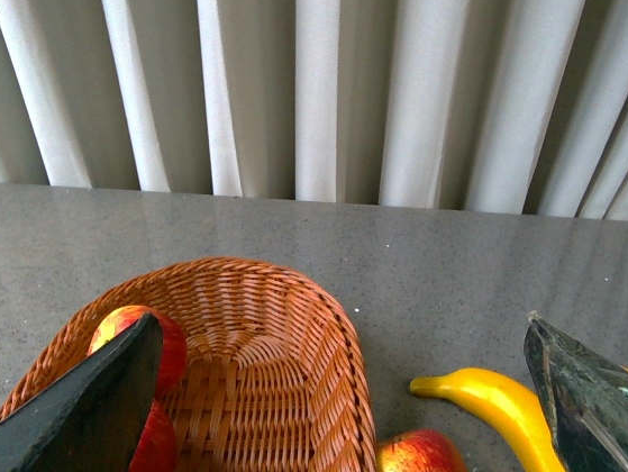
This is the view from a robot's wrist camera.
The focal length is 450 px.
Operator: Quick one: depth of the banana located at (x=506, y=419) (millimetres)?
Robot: 342 mm
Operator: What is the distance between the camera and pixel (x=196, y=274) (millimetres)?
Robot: 418 mm
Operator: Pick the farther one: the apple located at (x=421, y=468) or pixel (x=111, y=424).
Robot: the apple located at (x=421, y=468)
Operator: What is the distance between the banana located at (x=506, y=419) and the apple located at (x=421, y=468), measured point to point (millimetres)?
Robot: 120 mm
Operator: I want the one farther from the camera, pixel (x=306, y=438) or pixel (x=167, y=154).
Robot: pixel (x=167, y=154)
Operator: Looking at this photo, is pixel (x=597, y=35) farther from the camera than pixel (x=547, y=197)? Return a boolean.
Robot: false
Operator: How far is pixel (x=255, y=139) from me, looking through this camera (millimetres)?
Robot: 649 mm
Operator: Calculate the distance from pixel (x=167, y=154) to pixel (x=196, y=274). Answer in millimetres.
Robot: 321 mm
